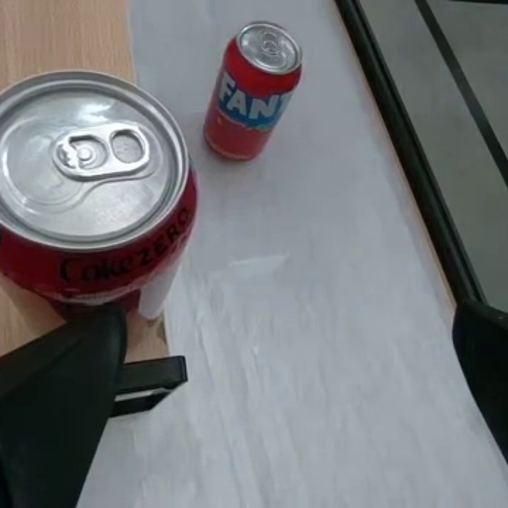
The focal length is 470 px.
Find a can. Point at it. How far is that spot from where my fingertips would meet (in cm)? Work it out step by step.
Where the fingertips would meet: pixel (295, 334), depth ≈ 10.9 cm
Can: pixel (257, 79), depth ≈ 36.6 cm
Ahead = object depth - fingertip depth = 36.6 - 10.9 = 25.7 cm
Right of the fingertips ≈ -0.5 cm
Down from the fingertips ≈ -15.7 cm
Total distance = √(ahead² + right² + down²) = √(25.7² + (-0.5)² + (-15.7)²) = 30.1 cm
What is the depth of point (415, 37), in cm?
202.1
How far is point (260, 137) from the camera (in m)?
0.424
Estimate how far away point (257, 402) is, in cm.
37.6
